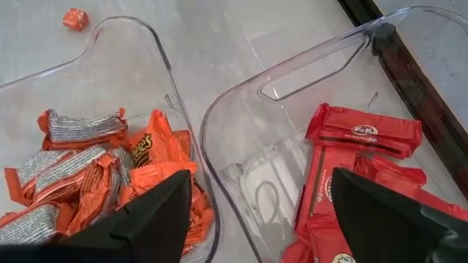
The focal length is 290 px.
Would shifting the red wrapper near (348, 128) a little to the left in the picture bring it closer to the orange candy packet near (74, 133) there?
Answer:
yes
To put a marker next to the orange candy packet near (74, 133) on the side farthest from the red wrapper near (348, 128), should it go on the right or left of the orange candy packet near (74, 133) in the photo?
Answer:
left
